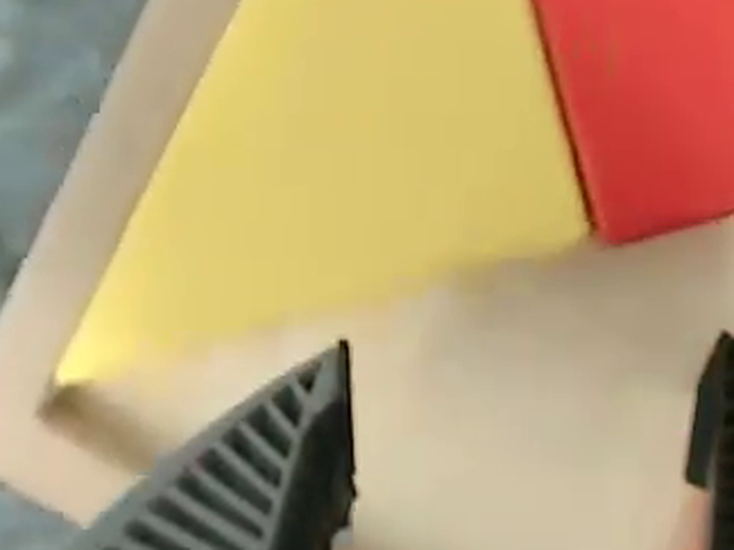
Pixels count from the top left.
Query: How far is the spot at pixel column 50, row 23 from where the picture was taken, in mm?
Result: 125 millimeters
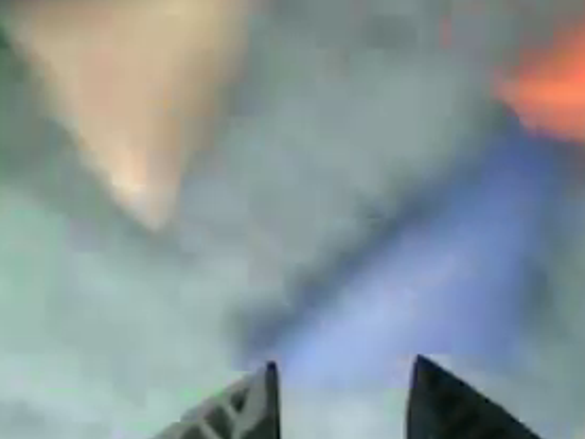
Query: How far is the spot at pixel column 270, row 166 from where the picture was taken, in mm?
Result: 152 millimeters
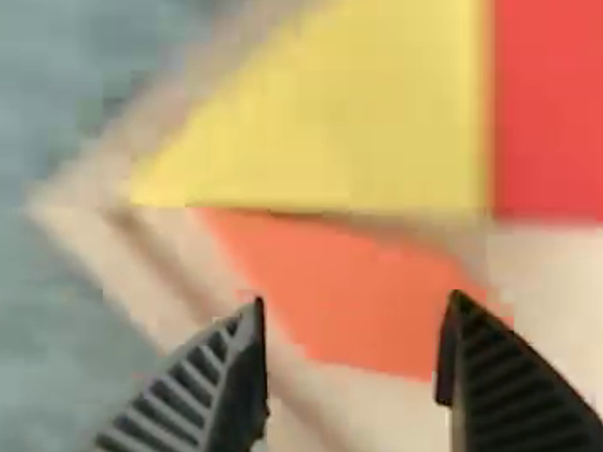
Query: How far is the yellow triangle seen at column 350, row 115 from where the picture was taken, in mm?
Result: 140 millimeters
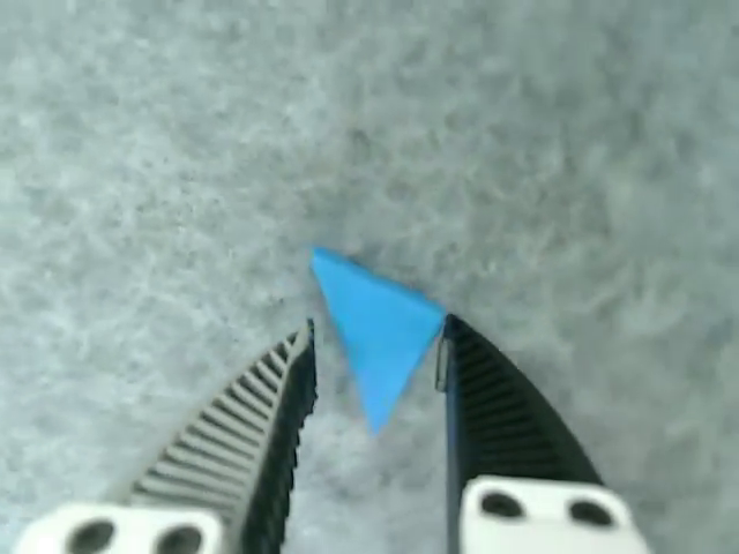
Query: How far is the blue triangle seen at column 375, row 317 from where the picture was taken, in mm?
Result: 116 millimeters
